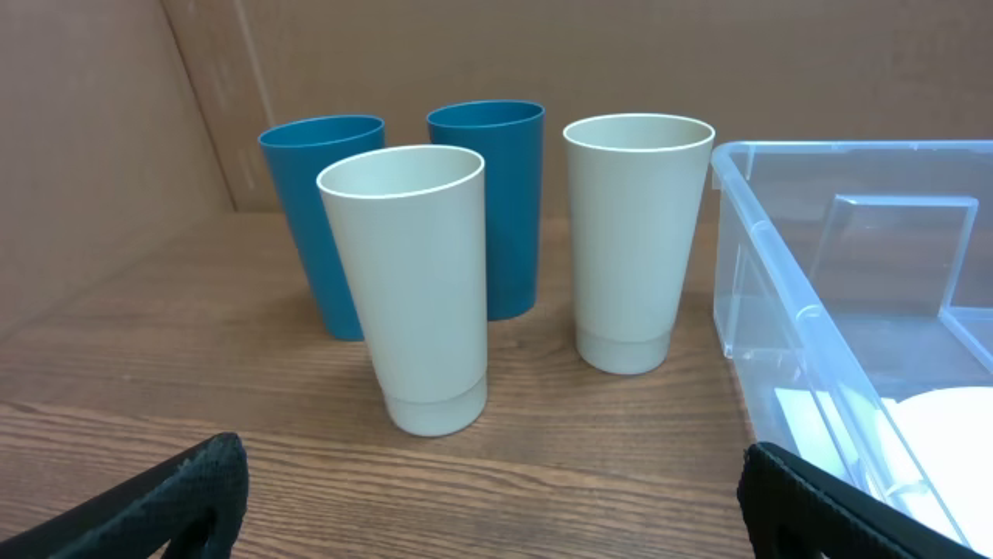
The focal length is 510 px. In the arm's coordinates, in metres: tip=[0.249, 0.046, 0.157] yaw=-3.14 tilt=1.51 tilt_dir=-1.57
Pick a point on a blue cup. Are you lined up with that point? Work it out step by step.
Blue cup: pixel (487, 134)
Spot straight below the gripper: below the image
Error right in the image ≈ -0.008 m
Error up in the image ≈ 0.286 m
Image right, in the arm's axes = (cos(yaw), sin(yaw)) = (cos(-3.14), sin(-3.14)) = (-1.000, -0.002)
Image up, in the arm's axes = (-sin(yaw), cos(yaw)) = (0.002, -1.000)
Move = error right × image right + error up × image up = -0.008 × (-1.000, -0.002) + 0.286 × (0.002, -1.000) = (0.009, -0.286) m
Target = tip + move = (0.249, 0.046) + (0.009, -0.286) = (0.258, -0.240) m
Length of the move = √(0.009² + (-0.286)²) = 0.286 m
Lined up (within 0.02 m)? 0.286 ≥ 0.02, so no
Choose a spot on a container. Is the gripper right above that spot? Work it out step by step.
Container: pixel (854, 288)
Spot straight below the gripper: below the image
Error right in the image ≈ 0.282 m
Error up in the image ≈ 0.286 m
Image right, in the arm's axes = (cos(yaw), sin(yaw)) = (cos(-3.14), sin(-3.14)) = (-1.000, -0.002)
Image up, in the arm's axes = (-sin(yaw), cos(yaw)) = (0.002, -1.000)
Move = error right × image right + error up × image up = 0.282 × (-1.000, -0.002) + 0.286 × (0.002, -1.000) = (-0.281, -0.287) m
Target = tip + move = (0.249, 0.046) + (-0.281, -0.287) = (-0.032, -0.241) m
Length of the move = √((-0.281)² + (-0.287)²) = 0.402 m
Lined up (within 0.02 m)? 0.402 ≥ 0.02, so no
